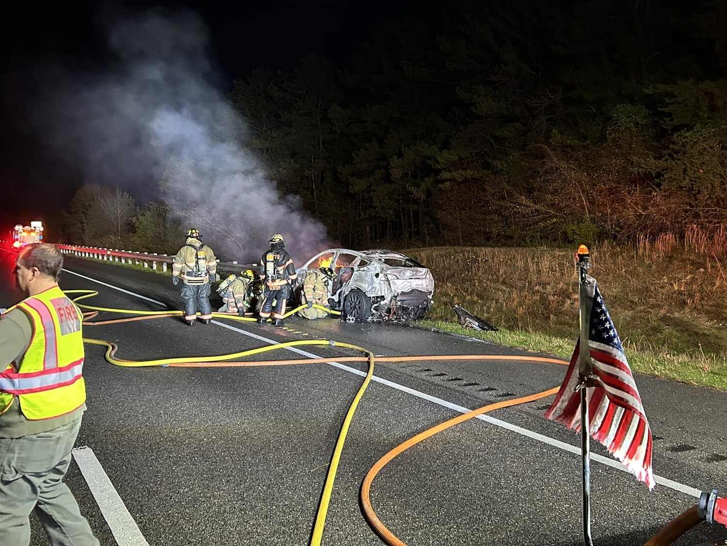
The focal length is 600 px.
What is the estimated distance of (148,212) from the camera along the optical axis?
43.3m

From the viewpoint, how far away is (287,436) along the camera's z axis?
513 cm

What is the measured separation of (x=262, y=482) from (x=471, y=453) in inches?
64.5

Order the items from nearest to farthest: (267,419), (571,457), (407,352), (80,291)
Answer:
(571,457)
(267,419)
(407,352)
(80,291)

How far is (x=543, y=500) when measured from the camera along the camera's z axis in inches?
154

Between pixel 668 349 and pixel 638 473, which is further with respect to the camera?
pixel 668 349

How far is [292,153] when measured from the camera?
34.4m

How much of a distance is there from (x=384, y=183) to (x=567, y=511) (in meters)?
29.4

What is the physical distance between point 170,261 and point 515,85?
15792mm

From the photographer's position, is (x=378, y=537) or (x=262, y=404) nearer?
(x=378, y=537)

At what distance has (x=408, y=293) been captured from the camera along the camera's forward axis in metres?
11.9

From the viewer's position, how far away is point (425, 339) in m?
10.2

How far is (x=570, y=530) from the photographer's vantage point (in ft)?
11.5

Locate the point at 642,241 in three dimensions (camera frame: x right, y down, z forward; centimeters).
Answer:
(835, -95, 1801)

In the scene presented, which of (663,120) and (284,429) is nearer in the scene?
(284,429)

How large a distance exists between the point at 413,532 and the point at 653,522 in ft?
4.65

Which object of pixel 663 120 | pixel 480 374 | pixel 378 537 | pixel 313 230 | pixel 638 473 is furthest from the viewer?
pixel 313 230

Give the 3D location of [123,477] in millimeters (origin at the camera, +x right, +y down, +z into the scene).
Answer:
(-1724, 1467, 4288)

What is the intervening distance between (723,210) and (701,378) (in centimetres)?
1221

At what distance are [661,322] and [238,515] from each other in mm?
13056

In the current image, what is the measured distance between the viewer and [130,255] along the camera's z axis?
30141mm

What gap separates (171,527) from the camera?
11.7 ft

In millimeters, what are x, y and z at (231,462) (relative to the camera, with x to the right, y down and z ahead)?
(-1011, 1447, 4574)
